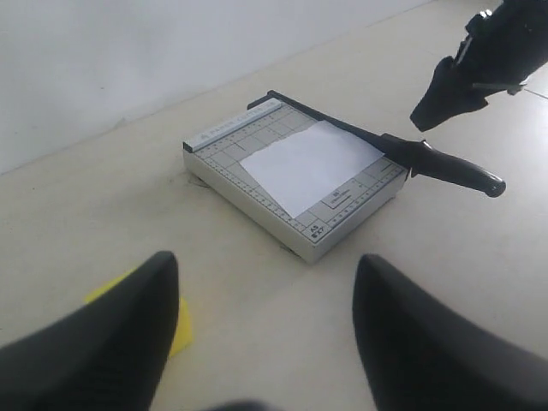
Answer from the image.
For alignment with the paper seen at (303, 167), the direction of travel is right.
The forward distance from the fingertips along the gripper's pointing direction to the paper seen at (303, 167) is 37.9 centimeters.
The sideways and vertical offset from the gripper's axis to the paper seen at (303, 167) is 4.9 centimeters right and 8.5 centimeters down.
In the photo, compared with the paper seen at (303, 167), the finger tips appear lower.
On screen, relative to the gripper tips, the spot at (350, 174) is higher.
